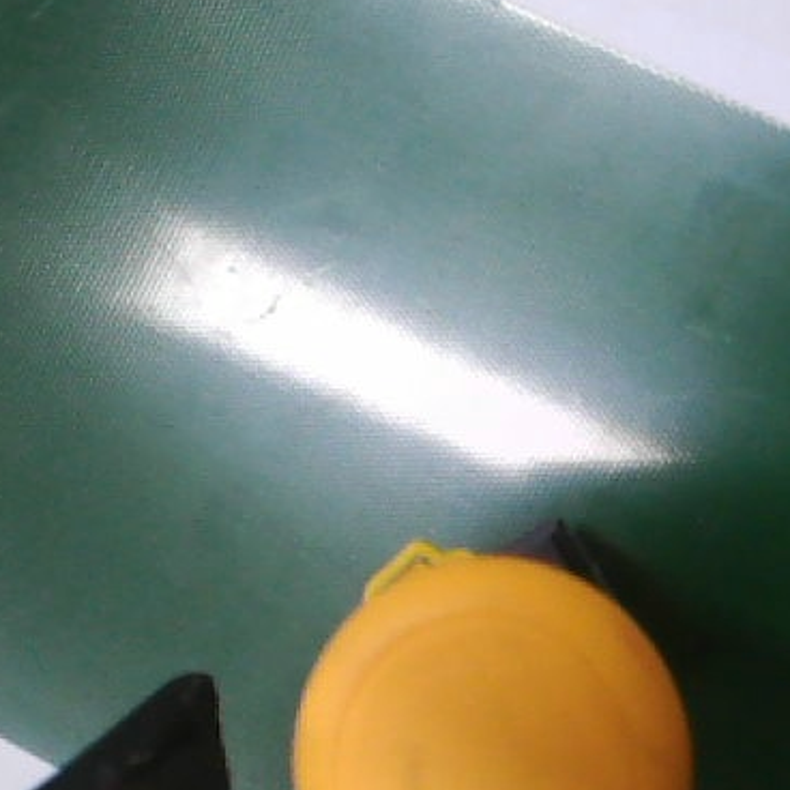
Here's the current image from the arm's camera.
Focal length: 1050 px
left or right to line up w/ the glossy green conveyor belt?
I'd say left.
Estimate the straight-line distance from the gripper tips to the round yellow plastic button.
About 2.3 cm.
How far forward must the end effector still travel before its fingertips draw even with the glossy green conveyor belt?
Still 8.1 cm.
